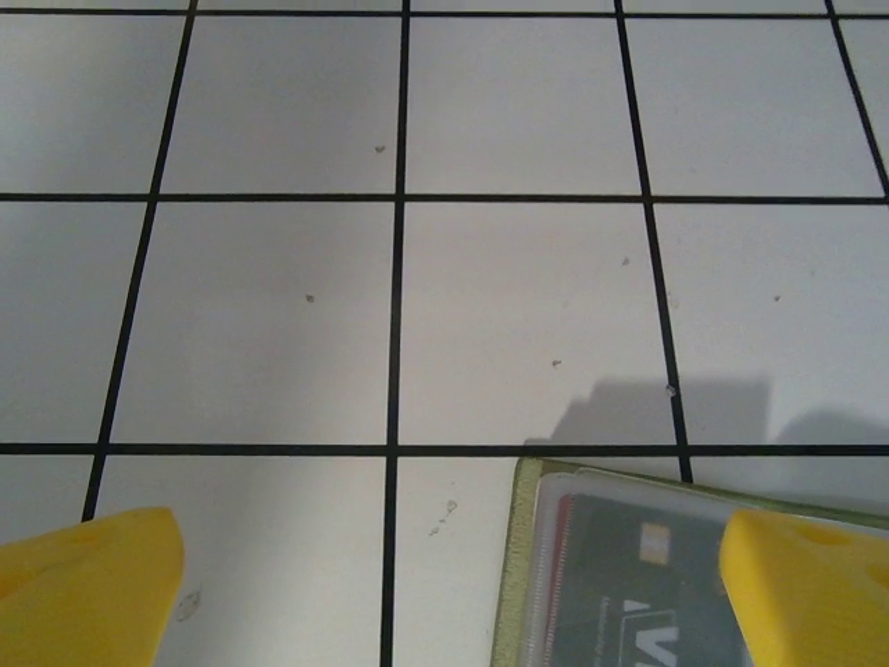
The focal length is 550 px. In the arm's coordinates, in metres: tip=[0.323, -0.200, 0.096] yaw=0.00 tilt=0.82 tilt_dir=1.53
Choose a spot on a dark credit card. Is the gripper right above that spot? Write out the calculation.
Dark credit card: pixel (639, 591)
Where the gripper would land: (437, 539)
Error right in the picture ≈ 0.064 m
Error up in the picture ≈ -0.015 m
Picture right, in the arm's axes = (cos(yaw), sin(yaw)) = (cos(0.00), sin(0.00)) = (1.000, 0.000)
Picture up, in the arm's axes = (-sin(yaw), cos(yaw)) = (0.000, 1.000)
Move = error right * picture right + error up * picture up = 0.064 * (1.000, 0.000) + (-0.015) * (0.000, 1.000) = (0.064, -0.015) m
New position = tip + move = (0.323, -0.200) + (0.064, -0.015) = (0.387, -0.215) m
Distance to move = sqrt(0.064^2 + (-0.015)^2) = 0.066 m
Lined up (within 0.02 m)? 0.066 >= 0.02, so no
